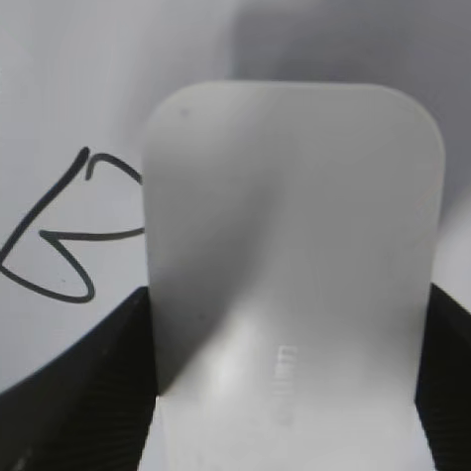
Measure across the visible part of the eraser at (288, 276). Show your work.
Actual span ≈ 6.1 cm
Edges: (149, 276), (429, 276)
Span in pixels = 429 - 149 = 280 px
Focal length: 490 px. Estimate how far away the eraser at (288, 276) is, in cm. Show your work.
Distance from the camera = focal length · actual span / span in pixels = 490 · 6.1 / 280 = 10.7 cm
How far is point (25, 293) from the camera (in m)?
0.189
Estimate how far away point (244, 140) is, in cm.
9.8
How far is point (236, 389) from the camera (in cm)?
11.3
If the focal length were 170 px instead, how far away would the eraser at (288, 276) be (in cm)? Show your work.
Distance from the camera = focal length · actual span / span in pixels = 170 · 6.1 / 280 = 3.7 cm
